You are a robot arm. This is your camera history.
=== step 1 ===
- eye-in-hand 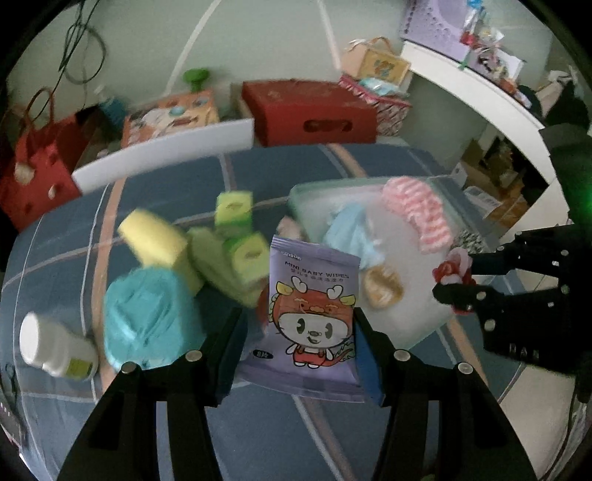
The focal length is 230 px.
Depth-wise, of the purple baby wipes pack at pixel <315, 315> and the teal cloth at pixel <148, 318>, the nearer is the purple baby wipes pack.
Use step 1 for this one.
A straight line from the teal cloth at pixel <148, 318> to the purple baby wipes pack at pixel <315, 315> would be 12cm long.
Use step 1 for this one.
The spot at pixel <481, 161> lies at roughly 110cm from the camera.
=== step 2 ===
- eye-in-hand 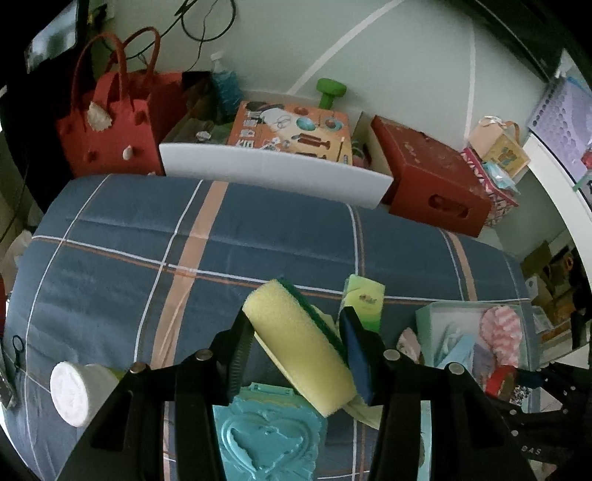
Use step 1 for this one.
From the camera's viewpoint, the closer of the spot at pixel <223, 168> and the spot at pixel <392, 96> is the spot at pixel <223, 168>.
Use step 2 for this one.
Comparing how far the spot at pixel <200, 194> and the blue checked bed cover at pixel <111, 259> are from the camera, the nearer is the blue checked bed cover at pixel <111, 259>.
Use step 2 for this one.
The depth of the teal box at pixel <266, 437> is 11cm.
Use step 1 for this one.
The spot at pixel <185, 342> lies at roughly 13cm from the camera.
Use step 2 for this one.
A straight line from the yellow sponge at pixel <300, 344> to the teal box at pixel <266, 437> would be 7cm long.
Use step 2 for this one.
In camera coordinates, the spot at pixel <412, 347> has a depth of 22cm.
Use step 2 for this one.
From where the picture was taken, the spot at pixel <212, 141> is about 35cm away.
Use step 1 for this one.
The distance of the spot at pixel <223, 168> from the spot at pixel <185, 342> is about 30cm.
